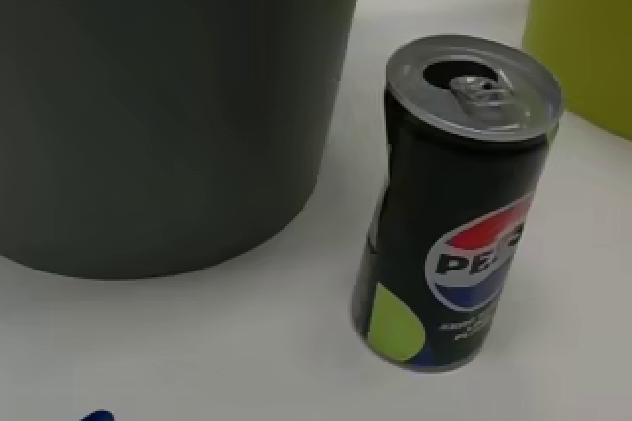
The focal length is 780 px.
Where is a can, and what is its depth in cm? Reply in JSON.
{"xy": [467, 142], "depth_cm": 20.7}
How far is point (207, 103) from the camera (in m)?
0.237
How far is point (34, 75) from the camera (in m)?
0.216
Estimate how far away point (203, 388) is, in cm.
25.3
